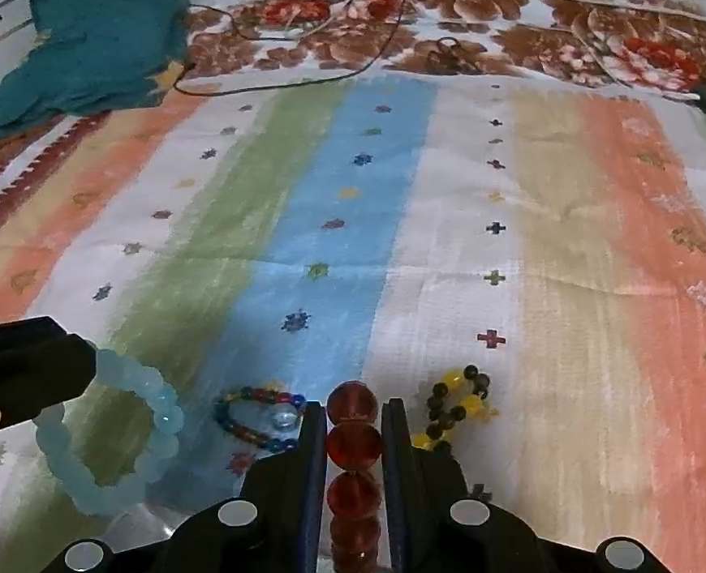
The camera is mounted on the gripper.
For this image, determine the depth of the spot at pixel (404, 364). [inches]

13.0 in

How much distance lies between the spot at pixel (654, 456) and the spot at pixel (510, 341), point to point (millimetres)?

128 mm

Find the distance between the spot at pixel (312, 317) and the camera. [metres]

0.371 m

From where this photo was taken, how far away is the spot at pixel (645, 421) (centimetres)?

27.3 cm

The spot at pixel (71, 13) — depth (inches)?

33.7 in

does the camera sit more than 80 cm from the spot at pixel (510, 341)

nope

